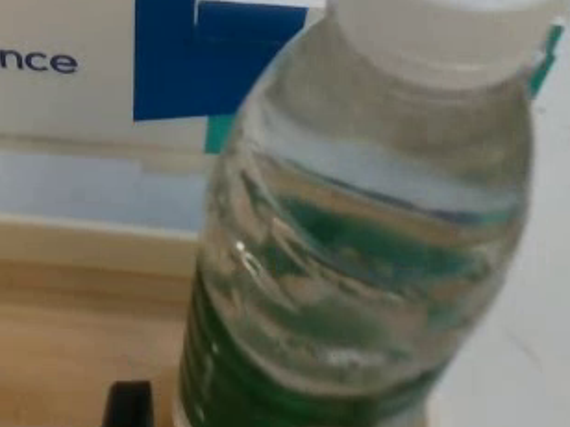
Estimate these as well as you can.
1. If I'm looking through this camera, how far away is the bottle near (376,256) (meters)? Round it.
Around 0.19 meters
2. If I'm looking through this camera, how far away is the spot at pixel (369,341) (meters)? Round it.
Around 0.21 meters
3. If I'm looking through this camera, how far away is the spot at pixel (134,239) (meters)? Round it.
Around 0.32 meters
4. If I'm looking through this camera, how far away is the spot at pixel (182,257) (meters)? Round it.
Around 0.33 meters
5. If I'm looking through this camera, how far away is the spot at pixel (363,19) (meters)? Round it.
Around 0.16 meters
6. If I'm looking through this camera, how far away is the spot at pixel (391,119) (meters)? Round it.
Around 0.17 meters
